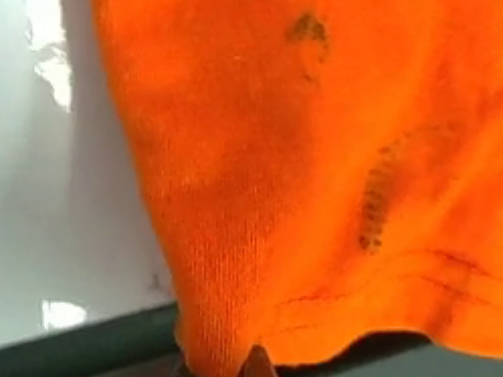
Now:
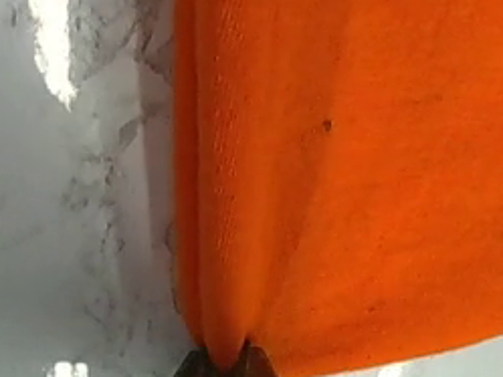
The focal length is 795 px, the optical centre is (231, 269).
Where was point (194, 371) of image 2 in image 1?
on the gripper
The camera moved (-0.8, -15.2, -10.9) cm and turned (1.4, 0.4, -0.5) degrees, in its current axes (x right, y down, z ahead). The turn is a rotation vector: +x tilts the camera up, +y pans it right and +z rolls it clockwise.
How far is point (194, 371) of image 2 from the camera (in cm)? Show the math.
In image 1: it moves with the camera, so can't triangulate
Depth by eye ≈ 12.8 cm
